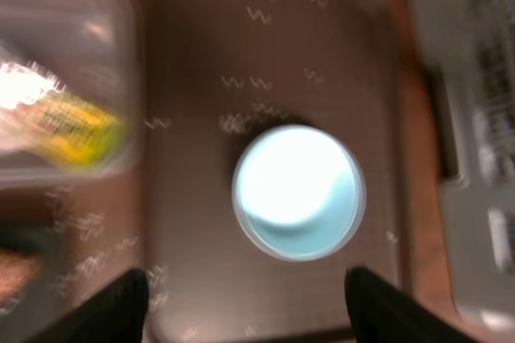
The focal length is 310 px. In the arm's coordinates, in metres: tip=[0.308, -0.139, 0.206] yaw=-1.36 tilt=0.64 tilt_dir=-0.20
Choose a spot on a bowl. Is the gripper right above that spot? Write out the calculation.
Bowl: at (298, 187)
Where the gripper would land: (182, 232)
Error right in the image ≈ 0.122 m
Error up in the image ≈ 0.048 m
Image right, in the arm's axes = (cos(yaw), sin(yaw)) = (cos(-1.36), sin(-1.36)) = (0.209, -0.978)
Image up, in the arm's axes = (-sin(yaw), cos(yaw)) = (0.978, 0.209)
Move = error right · image right + error up · image up = 0.122 · (0.209, -0.978) + 0.048 · (0.978, 0.209) = (0.072, -0.109) m
Goal = tip + move = (0.308, -0.139) + (0.072, -0.109) = (0.380, -0.248) m
Length of the move = √(0.072² + (-0.109)²) = 0.131 m
Lined up (within 0.02 m)? 0.131 ≥ 0.02, so no
